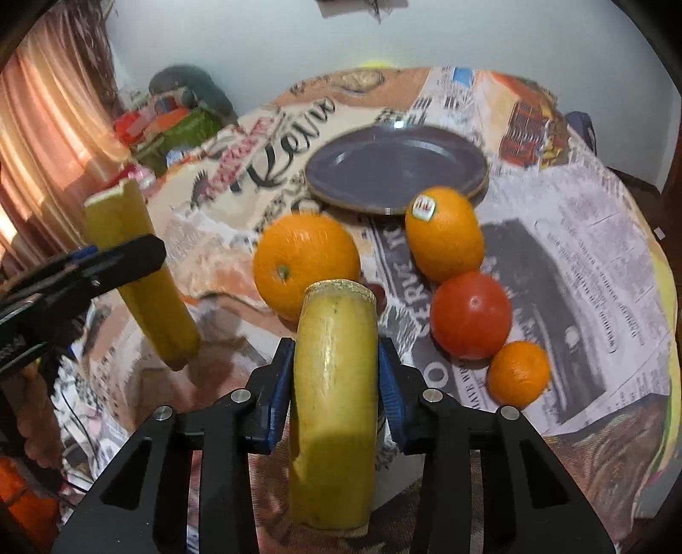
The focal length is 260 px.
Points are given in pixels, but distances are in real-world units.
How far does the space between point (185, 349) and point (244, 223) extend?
177 millimetres

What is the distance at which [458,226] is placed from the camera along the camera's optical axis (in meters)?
0.134

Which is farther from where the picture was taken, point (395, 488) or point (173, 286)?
point (173, 286)

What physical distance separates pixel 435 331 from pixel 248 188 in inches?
11.26

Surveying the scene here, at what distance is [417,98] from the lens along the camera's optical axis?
0.393 m

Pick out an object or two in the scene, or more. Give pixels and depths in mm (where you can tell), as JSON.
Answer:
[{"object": "curtain", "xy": [51, 128]}, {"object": "small mandarin", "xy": [517, 373], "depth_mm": 103}, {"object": "small dark fruit", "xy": [380, 294]}, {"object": "red tomato", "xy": [470, 315], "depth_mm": 120}, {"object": "purple plate", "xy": [396, 165], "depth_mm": 259}]

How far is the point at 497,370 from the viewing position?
4.47 inches

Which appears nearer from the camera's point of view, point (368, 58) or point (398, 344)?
point (398, 344)

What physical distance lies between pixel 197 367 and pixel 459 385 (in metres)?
0.173

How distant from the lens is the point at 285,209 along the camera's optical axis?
0.852ft

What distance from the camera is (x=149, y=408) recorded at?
14.6 cm

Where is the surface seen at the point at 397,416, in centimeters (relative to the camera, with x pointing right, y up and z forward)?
(2.0, -4.2, 7.4)

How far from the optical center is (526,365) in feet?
0.336

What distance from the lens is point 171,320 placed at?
123mm

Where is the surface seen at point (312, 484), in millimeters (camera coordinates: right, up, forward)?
(-7, -71, 72)

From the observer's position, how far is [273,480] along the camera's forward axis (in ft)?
0.351

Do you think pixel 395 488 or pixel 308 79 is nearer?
pixel 395 488

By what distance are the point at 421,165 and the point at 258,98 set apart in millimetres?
1462
